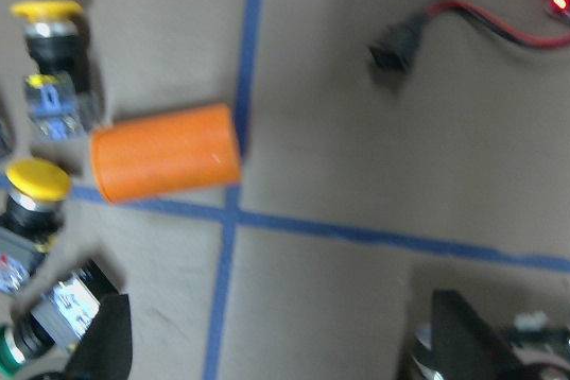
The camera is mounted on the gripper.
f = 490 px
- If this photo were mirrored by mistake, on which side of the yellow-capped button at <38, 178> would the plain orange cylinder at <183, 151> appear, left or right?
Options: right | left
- left
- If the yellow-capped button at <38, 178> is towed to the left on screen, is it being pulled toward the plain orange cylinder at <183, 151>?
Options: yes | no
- no
